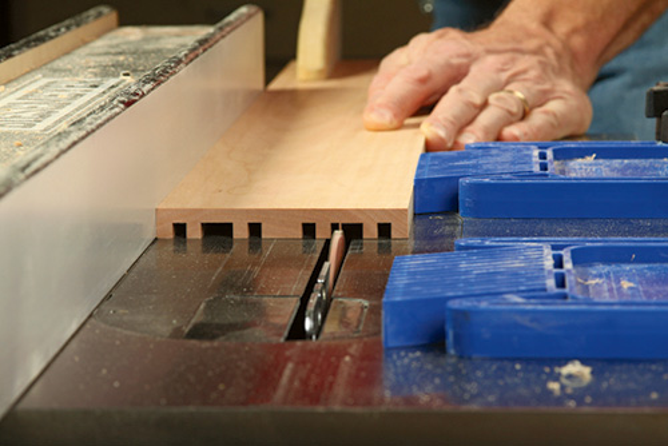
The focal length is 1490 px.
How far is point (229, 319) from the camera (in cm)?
57.5
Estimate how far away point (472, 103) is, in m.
0.791
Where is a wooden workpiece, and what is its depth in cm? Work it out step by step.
Location: (301, 166)
Opposite edges: (159, 206), (421, 136)
Size in pixels = √((421 - 159)² + (206 - 136)²) = 271 px
Real size ≈ 13.0 cm
Depth = focal length · real size / size in pixels = 1490 · 13.0 / 271 = 71.5 cm
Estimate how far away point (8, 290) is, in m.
0.530
